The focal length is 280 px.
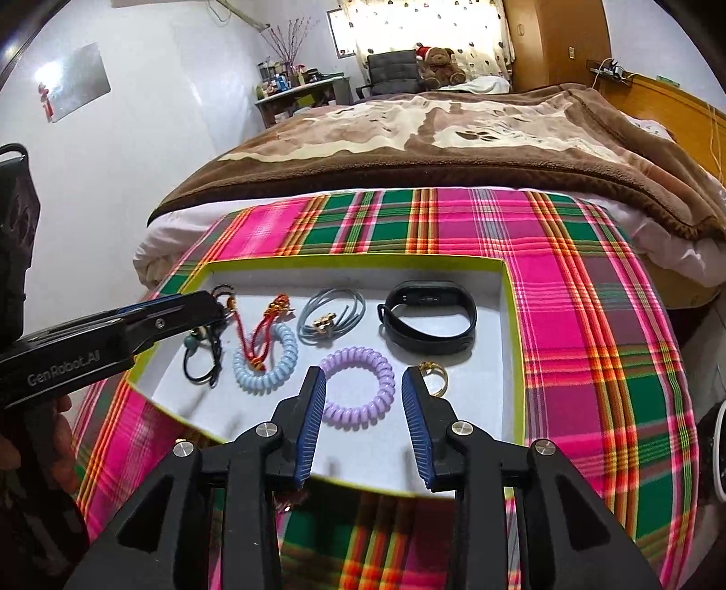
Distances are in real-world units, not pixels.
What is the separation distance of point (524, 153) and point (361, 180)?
37.1 centimetres

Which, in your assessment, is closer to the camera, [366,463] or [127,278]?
[366,463]

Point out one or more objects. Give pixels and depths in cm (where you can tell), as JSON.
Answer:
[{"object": "purple coil tie", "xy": [359, 387]}, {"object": "red cord charm", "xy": [261, 337]}, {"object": "grey-blue cord", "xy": [332, 316]}, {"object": "light blue coil tie", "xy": [267, 364]}, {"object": "black wristband", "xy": [430, 321], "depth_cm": 19.3}, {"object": "plaid cloth", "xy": [593, 295], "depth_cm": 17.3}]

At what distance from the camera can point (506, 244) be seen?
238 millimetres

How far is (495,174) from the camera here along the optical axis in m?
0.392

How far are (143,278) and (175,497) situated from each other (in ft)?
2.936

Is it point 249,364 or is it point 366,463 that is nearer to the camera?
point 366,463

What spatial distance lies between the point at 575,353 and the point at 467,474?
0.148 metres

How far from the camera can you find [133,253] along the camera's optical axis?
1.097 m

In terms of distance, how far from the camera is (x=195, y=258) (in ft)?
1.126

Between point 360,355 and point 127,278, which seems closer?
point 360,355

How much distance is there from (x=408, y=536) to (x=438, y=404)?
8.4 centimetres

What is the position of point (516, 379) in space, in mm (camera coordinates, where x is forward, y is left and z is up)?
(125, -79, -43)

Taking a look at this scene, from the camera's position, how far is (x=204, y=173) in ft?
2.306

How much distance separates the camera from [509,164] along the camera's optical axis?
1.275 ft

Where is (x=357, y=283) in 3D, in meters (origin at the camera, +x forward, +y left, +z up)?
(0.225, 0.005, 0.009)

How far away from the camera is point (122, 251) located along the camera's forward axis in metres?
1.028

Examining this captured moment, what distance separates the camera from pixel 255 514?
44 mm
